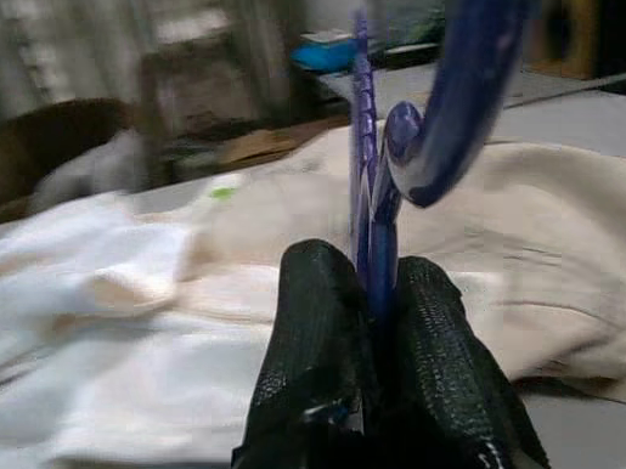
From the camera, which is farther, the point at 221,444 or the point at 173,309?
the point at 173,309

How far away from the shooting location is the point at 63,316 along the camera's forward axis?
20.0cm

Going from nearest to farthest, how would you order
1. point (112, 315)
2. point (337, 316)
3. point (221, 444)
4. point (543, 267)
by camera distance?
point (337, 316)
point (221, 444)
point (112, 315)
point (543, 267)

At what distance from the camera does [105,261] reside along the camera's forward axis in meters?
0.227

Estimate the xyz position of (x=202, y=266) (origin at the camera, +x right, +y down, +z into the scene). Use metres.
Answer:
(-0.054, 0.016, 0.243)

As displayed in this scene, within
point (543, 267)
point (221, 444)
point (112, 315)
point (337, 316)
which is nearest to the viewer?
point (337, 316)

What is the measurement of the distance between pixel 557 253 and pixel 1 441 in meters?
0.254

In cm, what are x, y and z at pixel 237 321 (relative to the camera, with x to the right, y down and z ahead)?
(-3.0, 3.6, 20.0)

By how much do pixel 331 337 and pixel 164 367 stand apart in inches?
5.10

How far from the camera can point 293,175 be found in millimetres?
370

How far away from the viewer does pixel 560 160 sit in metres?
0.283

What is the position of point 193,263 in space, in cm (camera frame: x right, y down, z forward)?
(-5.6, 1.4, 23.4)

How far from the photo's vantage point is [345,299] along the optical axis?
72 mm

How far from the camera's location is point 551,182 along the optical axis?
0.280 metres

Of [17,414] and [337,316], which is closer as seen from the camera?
[337,316]

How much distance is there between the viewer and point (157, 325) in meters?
0.191

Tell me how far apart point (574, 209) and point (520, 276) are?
64mm

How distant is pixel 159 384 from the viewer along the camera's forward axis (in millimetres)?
173

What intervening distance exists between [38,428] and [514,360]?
0.180 metres

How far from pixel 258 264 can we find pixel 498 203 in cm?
14.4

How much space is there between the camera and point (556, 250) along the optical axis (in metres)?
0.241

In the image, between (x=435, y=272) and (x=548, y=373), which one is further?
(x=548, y=373)

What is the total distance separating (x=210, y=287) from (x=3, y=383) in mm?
91
